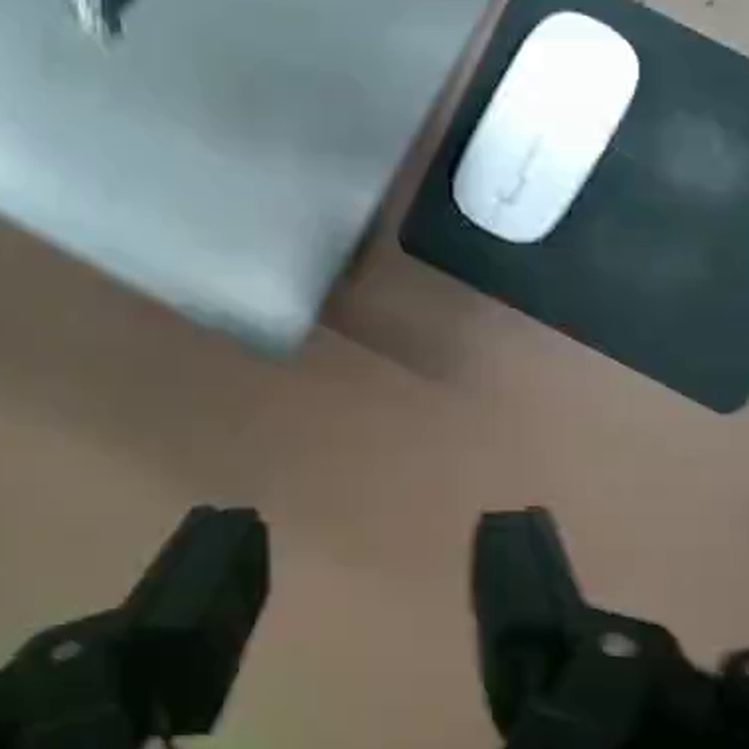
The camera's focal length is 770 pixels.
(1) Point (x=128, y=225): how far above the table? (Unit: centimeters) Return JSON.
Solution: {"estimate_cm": 9.0}
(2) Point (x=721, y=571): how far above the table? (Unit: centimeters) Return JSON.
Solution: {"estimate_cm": 0.0}
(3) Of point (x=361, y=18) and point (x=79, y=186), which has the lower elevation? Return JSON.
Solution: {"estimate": "point (x=361, y=18)"}
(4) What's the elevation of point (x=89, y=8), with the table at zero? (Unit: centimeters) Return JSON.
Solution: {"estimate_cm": 6.7}
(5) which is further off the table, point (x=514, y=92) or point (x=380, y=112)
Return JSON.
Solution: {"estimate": "point (x=380, y=112)"}
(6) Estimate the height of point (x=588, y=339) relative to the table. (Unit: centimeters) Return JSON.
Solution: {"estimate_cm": 0.0}
